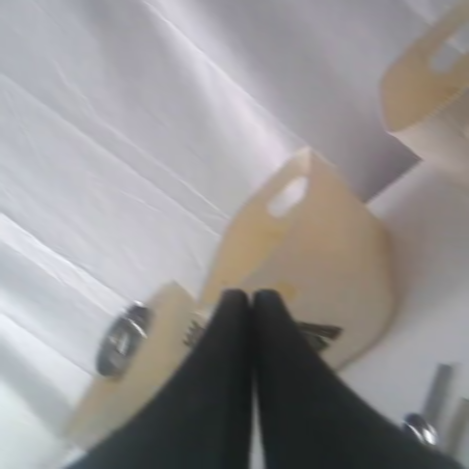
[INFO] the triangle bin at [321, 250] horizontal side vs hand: right
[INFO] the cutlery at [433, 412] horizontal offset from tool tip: right 15.9 centimetres
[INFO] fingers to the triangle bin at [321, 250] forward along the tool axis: 36.6 centimetres
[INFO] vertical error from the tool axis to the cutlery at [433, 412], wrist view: down 22.9 centimetres
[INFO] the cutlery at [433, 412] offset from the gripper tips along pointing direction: 21.9 centimetres
